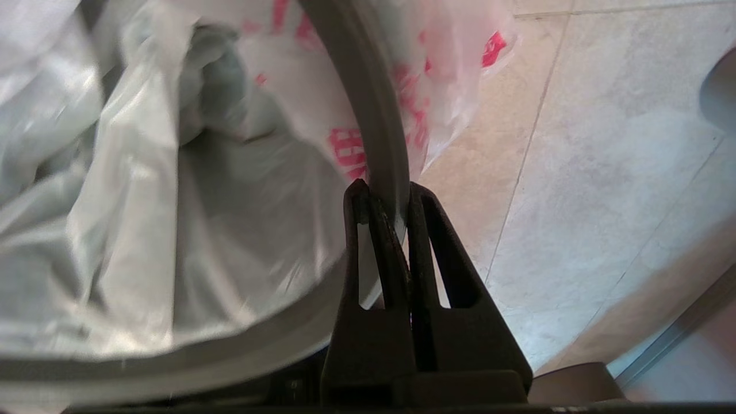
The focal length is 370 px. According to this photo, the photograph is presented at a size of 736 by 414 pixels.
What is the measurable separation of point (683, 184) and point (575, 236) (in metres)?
0.174

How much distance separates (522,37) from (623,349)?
0.974 metres

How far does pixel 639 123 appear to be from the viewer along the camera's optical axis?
1.595 ft

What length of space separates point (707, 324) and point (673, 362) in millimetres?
134

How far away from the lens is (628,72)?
0.434m

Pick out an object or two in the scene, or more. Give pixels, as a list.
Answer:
- hoop (373,115)

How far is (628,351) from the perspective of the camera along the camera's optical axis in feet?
3.281

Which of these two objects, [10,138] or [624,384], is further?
[624,384]

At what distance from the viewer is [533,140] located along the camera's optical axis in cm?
48.2

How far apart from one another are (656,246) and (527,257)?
0.259 metres

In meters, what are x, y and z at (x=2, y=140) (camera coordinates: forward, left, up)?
(0.163, 0.164, 0.030)

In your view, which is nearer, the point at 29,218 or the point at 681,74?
the point at 29,218

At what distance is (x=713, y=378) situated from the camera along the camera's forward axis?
82.7cm

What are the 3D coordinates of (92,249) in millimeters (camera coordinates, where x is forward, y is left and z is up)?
(185, 140, -21)

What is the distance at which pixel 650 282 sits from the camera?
2.526ft

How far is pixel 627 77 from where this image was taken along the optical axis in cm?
43.8

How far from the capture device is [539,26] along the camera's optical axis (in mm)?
382

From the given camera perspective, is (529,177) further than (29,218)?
Yes
